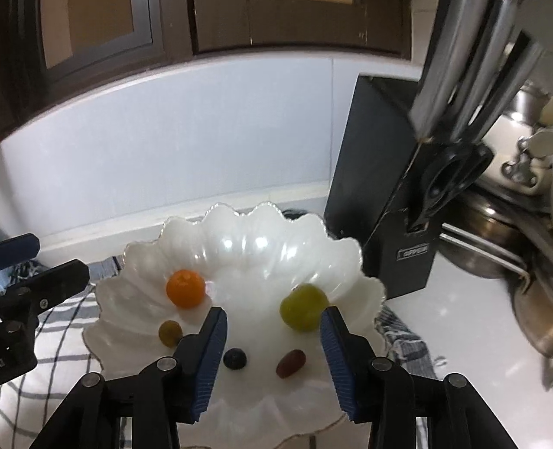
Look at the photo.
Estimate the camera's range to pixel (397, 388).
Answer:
The depth is 2.4 in.
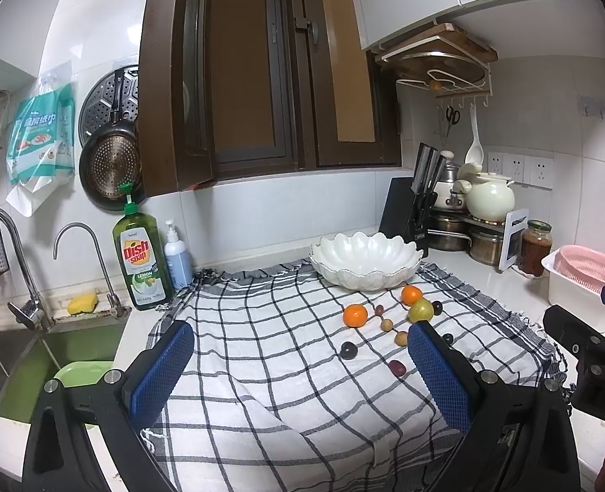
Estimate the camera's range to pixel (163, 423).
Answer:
The depth is 9.7 in.
